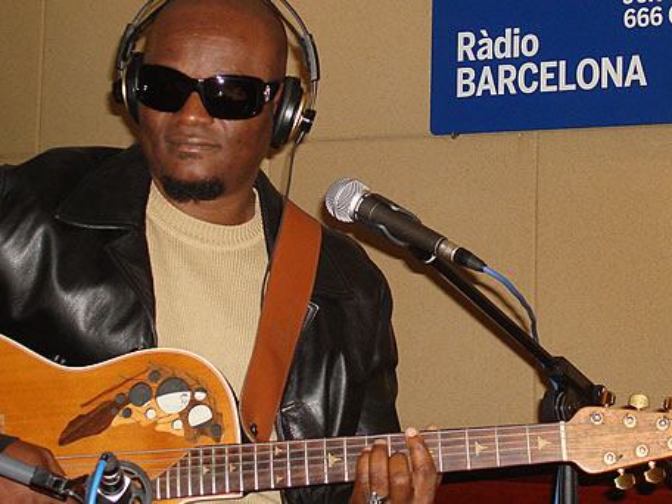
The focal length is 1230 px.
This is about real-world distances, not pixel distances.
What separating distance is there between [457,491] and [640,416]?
1.25 meters

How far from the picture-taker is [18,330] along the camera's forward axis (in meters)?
2.84

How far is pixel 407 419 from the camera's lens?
3753 millimetres

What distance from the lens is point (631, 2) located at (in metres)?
3.52

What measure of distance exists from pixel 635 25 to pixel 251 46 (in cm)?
115

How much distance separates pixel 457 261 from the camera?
2.25 metres

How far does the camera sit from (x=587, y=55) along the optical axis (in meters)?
3.55

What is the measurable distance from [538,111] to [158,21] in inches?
45.7

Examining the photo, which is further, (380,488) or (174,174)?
(174,174)

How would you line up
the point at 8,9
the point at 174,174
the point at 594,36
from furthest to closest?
the point at 8,9 > the point at 594,36 > the point at 174,174

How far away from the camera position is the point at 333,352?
120 inches

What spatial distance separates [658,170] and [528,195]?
388 mm

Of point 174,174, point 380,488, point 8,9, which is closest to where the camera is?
point 380,488

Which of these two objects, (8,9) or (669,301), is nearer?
(669,301)

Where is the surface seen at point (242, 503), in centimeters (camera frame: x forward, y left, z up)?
(276, 21, -56)

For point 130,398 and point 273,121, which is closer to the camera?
point 130,398

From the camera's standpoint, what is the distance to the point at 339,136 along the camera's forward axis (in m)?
3.94

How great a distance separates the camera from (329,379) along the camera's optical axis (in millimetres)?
3041

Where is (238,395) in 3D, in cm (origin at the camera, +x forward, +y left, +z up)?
(278, 22, -32)

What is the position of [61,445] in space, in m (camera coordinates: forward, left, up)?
(2.47, 0.55, -0.39)

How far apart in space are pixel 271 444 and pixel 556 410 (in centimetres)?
58

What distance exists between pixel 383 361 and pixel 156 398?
32.9 inches

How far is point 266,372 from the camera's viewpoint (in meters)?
2.80
